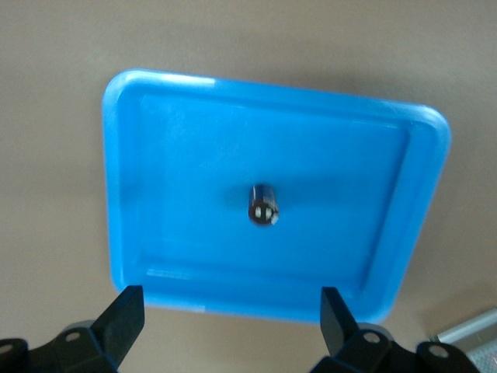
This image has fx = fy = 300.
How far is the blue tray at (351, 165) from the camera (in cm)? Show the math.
True span ≈ 33.1 cm
Edge pixels: (106, 182), (422, 222)
Apparent span = √((422 - 106)² + (222 - 182)²) = 319 px
Distance = focal length × true span / apparent span = 300 × 33.1 / 319 = 31.1 cm
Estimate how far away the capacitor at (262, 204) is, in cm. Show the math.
True span ≈ 2.7 cm
Edge pixels: (249, 204), (276, 204)
Apparent span = 276 - 249 = 27 px
Distance = focal length × true span / apparent span = 300 × 2.7 / 27 = 30.0 cm
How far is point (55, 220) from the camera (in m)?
0.354
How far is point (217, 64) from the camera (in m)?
0.295
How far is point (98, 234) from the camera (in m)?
0.360
